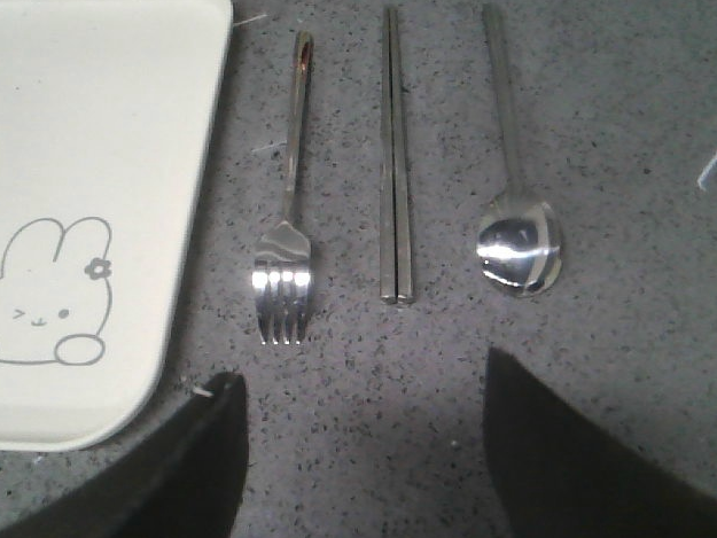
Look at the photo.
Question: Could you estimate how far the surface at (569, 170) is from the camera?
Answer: 10.6 in.

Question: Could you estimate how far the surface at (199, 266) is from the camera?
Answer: 10.0 in.

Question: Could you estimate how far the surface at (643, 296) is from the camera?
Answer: 9.4 in.

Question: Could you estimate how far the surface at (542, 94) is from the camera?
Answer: 11.5 in.

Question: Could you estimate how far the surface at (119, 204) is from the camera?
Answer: 10.6 in.

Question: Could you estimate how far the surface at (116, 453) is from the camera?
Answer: 8.6 in.

